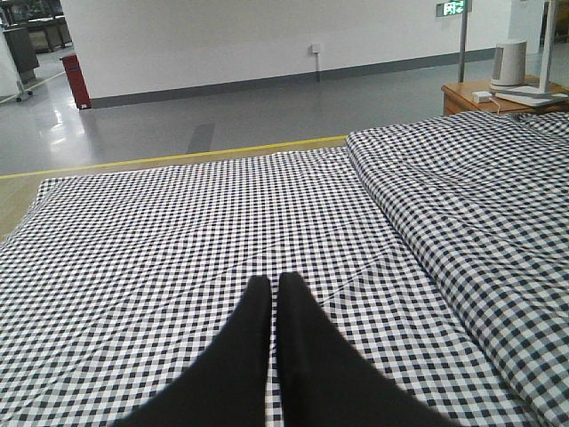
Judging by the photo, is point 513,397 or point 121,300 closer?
point 513,397

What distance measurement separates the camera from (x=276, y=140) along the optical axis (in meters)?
3.214

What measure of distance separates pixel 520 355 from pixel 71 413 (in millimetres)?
625

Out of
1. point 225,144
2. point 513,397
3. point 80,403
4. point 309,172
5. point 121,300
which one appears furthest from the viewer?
point 225,144

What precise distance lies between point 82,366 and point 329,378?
30.39 inches

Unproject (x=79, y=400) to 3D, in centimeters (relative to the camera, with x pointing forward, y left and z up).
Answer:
(66.4, 29.0, -30.7)

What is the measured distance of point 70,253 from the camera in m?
1.058

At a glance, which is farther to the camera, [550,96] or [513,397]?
[550,96]

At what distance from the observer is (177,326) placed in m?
0.782

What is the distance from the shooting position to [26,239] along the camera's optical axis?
1148 millimetres

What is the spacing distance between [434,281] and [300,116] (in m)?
3.044

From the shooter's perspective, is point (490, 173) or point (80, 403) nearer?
point (80, 403)

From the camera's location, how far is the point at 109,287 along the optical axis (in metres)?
0.914

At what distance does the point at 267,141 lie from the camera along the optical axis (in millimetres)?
3240

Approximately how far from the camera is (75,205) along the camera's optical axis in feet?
4.307

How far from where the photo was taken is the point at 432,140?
4.065ft

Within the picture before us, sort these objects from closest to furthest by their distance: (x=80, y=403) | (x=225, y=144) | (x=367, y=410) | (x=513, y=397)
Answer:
(x=367, y=410), (x=513, y=397), (x=80, y=403), (x=225, y=144)

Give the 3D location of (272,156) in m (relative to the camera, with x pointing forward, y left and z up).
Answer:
(1.509, 0.005, 0.134)

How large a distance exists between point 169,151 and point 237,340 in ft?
10.972

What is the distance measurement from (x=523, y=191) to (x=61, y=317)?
94.4 centimetres

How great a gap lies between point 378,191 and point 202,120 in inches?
122.33

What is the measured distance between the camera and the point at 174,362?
71.0cm

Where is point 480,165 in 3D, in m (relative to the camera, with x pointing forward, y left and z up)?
(1.058, -0.493, 0.070)
